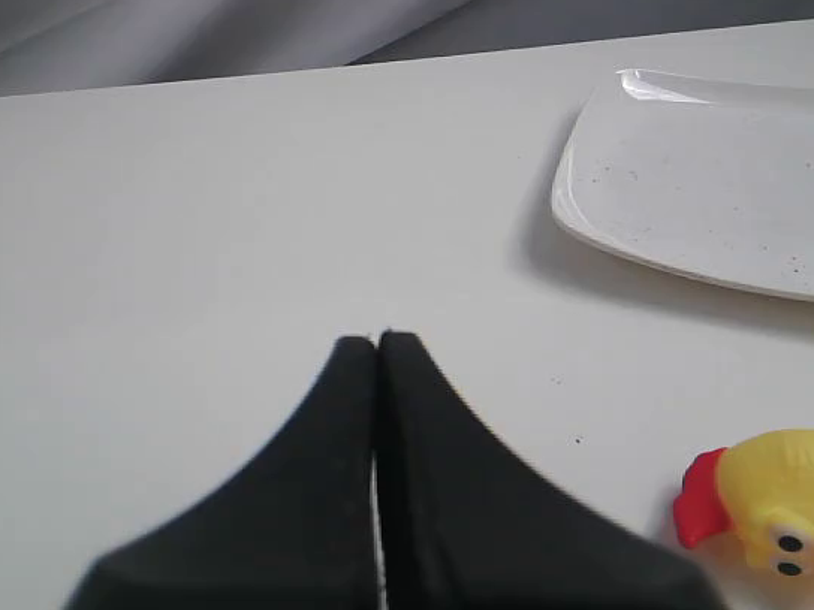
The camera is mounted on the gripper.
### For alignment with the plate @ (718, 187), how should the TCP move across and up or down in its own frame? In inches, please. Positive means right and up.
[+8.1, -2.5]

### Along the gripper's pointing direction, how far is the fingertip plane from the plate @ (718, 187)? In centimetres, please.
32.1

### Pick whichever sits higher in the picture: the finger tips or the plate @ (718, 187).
the plate @ (718, 187)

